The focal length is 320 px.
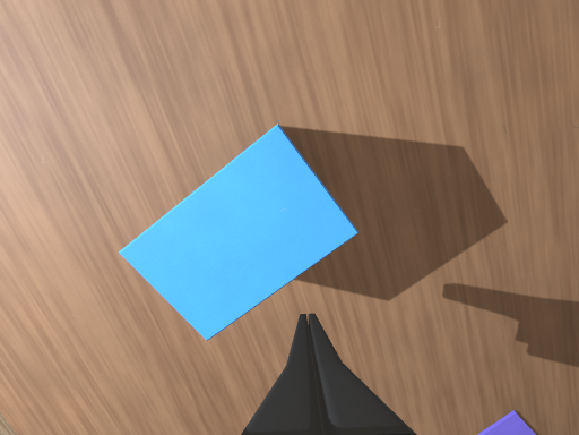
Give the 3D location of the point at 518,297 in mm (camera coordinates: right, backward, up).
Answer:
(174, -239, -61)

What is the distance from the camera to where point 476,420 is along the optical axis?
271mm

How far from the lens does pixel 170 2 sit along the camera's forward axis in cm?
18.1

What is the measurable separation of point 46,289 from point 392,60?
11.08 inches

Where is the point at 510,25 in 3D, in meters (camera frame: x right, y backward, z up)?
(0.132, -0.189, 0.115)

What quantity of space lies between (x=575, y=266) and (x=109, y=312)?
347 mm

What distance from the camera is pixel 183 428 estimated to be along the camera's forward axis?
26.4 centimetres

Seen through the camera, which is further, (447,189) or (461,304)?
(461,304)

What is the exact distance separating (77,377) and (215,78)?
249mm

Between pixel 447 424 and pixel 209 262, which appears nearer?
pixel 209 262

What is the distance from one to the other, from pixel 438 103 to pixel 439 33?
0.131 feet

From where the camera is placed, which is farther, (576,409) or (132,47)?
(576,409)

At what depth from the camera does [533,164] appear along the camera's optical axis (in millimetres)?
212

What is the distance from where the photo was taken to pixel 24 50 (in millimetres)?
185

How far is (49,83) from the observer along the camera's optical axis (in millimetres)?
190

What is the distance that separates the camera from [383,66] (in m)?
0.19

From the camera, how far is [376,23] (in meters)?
0.19
